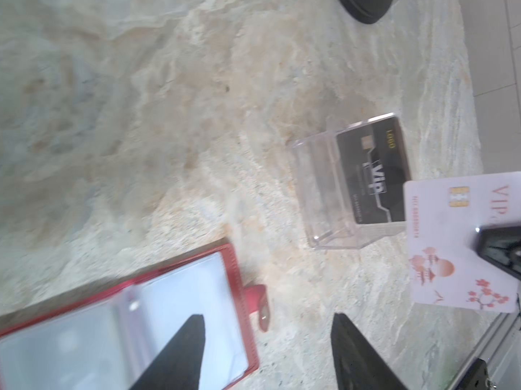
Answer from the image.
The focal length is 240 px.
Prompt: in the image, relative to the black credit card at (377, 175), is the white credit card at (459, 242) left or right?
Response: right

Prompt: Moving the white credit card at (459, 242) toward the black credit card at (377, 175): up or down, as seen in the picture?
Response: up

Prompt: Determine whether a 4 inches forward translation of the gripper moves the fingertips beyond the point level with the black credit card at (377, 175). Write 1 for yes and 0 for no.
Response: 0

